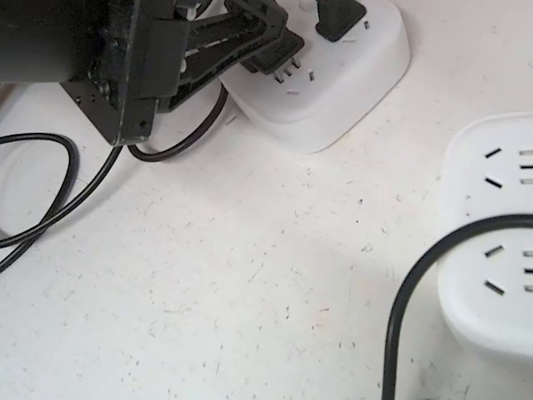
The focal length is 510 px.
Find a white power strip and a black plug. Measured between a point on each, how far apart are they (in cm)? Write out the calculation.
White power strip: at (306, 103), depth ≈ 26.3 cm
Black plug: at (342, 12), depth ≈ 27.6 cm
Difference across the image ≈ 5.1 cm
Depth difference = 27.6 − 26.3 = 1.3 cm
Straight-line distance = √(difference across the image² + depth difference²) = √(5.1² + 1.3²) = 5.3 cm
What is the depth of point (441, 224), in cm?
20.5
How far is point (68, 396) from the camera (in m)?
0.249
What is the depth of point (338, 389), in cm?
21.2
